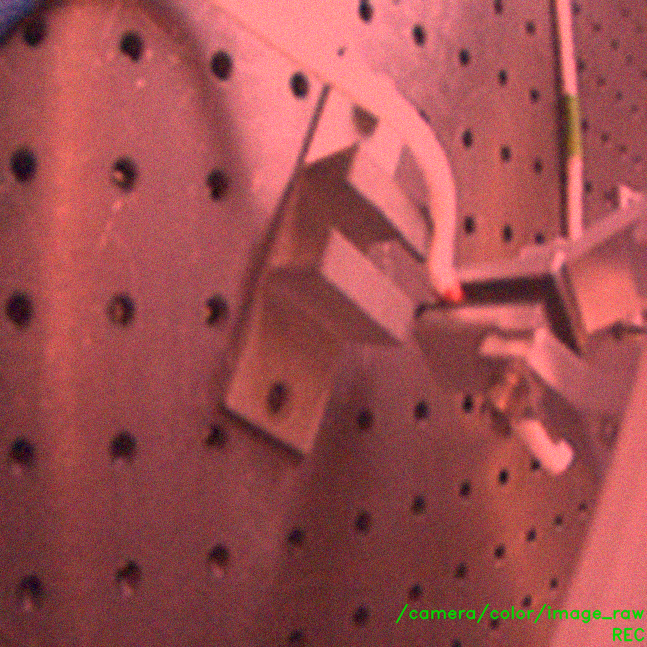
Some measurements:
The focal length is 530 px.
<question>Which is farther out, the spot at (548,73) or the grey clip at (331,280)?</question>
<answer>spot at (548,73)</answer>
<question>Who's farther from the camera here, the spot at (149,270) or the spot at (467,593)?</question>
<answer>spot at (467,593)</answer>
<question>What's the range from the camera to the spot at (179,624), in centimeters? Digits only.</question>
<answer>12.6</answer>
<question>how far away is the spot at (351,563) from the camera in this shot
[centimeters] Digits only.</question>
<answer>15.9</answer>
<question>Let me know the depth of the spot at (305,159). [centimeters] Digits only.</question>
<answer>14.4</answer>
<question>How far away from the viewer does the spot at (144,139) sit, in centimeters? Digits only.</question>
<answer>12.0</answer>
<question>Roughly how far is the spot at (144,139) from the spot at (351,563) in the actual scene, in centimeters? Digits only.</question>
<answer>11.0</answer>
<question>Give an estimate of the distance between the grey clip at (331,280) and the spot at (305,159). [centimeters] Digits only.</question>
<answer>3.7</answer>
